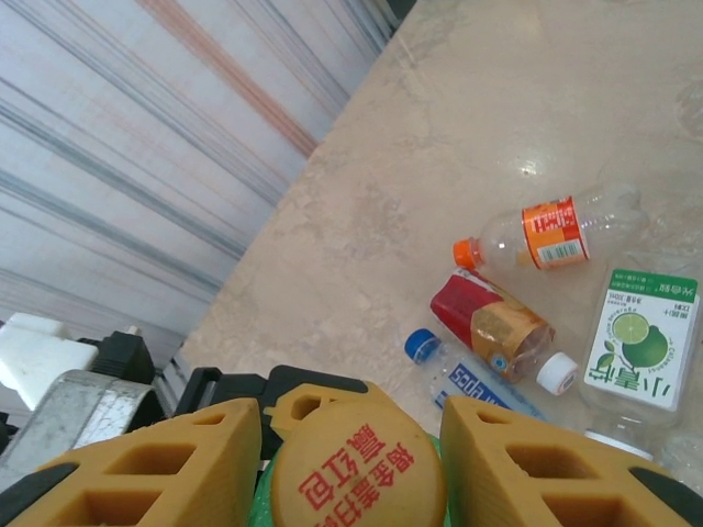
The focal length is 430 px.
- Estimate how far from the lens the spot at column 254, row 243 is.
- The camera is 27.3 in from the spot at column 254, row 243.
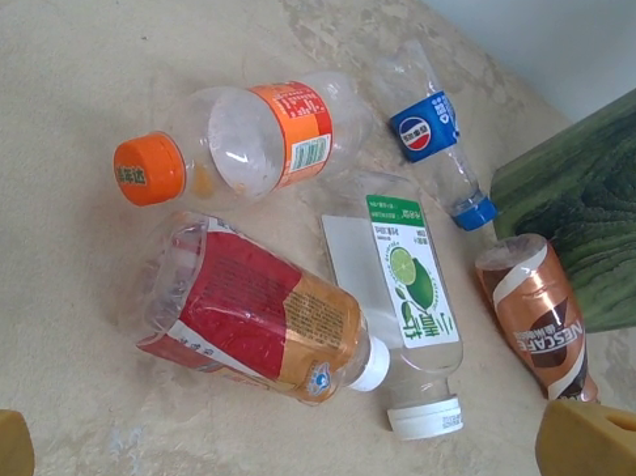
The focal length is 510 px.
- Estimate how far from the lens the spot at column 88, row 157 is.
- The camera is 9.5 in from the spot at column 88, row 157.
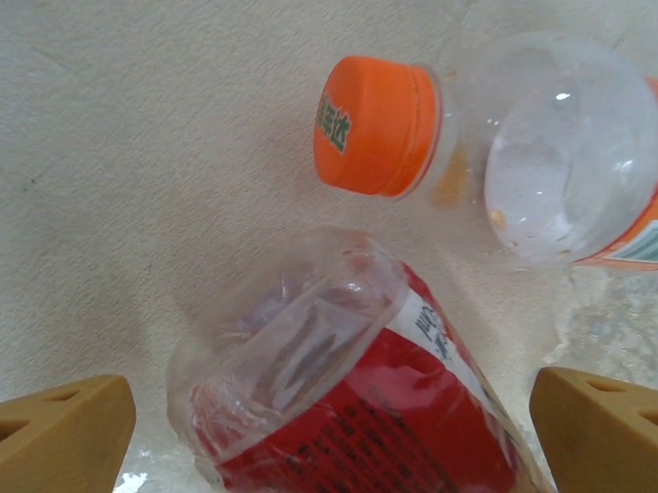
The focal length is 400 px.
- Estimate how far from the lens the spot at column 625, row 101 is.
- The camera is 3.6 in from the spot at column 625, row 101.
